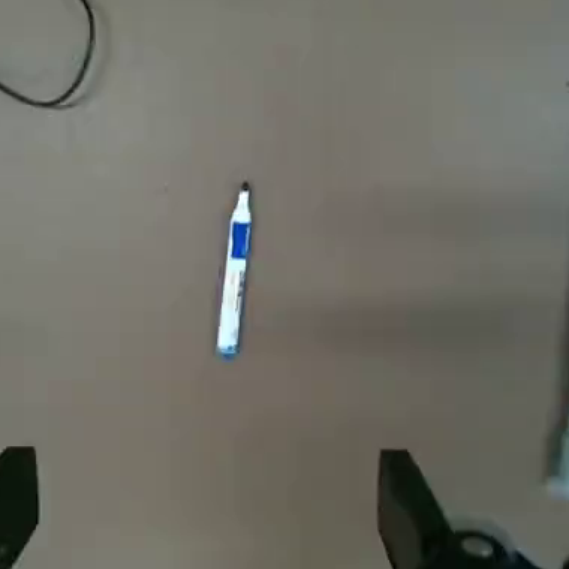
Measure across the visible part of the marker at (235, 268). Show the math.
Real size ≈ 13.6 cm
Opposite edges: (226, 357), (245, 182)
Size in pixels = sqrt((245 - 226)^2 + (357 - 182)^2) = 176 px
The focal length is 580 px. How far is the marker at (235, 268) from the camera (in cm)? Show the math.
Distance = focal length * real size / size in pixels = 580 * 13.6 / 176 = 44.8 cm
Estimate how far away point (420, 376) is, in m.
0.467
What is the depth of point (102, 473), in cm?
48.6
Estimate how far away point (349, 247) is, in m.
0.451
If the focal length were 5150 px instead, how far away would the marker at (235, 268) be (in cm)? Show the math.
Distance = focal length * real size / size in pixels = 5150 * 13.6 / 176 = 398.0 cm
